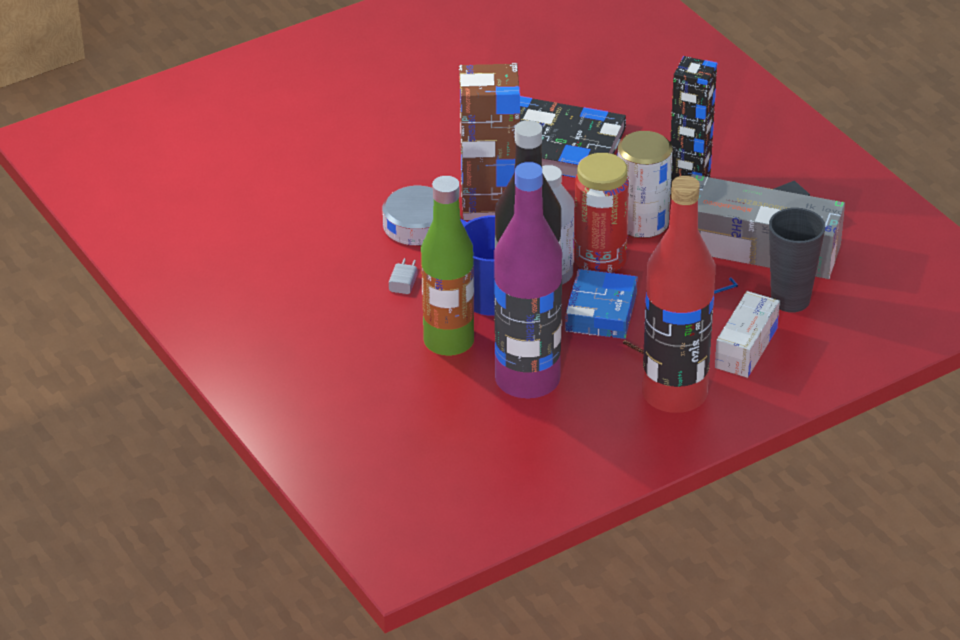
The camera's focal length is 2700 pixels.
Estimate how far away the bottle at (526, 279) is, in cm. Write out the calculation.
True size ≈ 7.5 cm
Endpoints: (494, 279), (561, 279)
Size in pixels = 561 − 494 = 67 px
Depth = focal length × true size / size in pixels = 2700 × 7.5 / 67 = 302.2 cm
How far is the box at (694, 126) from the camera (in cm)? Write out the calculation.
True size ≈ 5.0 cm
Endpoints: (671, 125), (712, 127)
Size in pixels = √((712 − 671)² + (127 − 125)²) = 41 px
Depth = focal length × true size / size in pixels = 2700 × 5.0 / 41 = 329.3 cm
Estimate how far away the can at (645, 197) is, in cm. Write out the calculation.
True size ≈ 13.2 cm
Endpoints: (645, 131), (645, 237)
Size in pixels = 237 − 131 = 106 px
Depth = focal length × true size / size in pixels = 2700 × 13.2 / 106 = 336.2 cm
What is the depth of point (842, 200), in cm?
339.1
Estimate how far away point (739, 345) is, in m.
3.12
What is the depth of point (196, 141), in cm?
349.5
